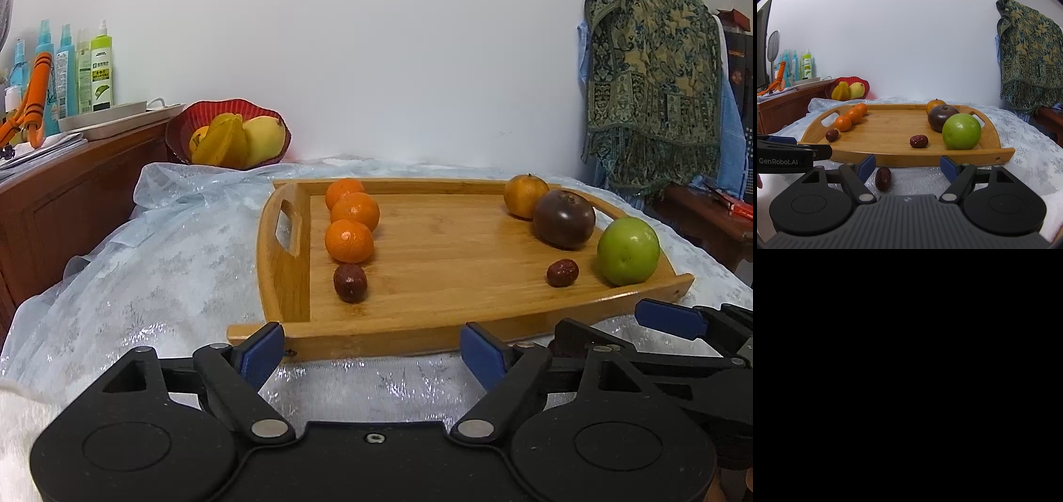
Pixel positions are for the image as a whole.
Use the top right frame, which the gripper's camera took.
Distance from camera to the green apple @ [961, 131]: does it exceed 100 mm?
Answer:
Yes
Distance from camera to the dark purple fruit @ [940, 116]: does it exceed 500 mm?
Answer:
No
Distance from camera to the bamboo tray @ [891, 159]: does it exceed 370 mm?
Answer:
No
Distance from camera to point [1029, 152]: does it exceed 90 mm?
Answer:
Yes
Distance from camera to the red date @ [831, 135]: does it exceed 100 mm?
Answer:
Yes
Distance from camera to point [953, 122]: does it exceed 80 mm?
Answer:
Yes
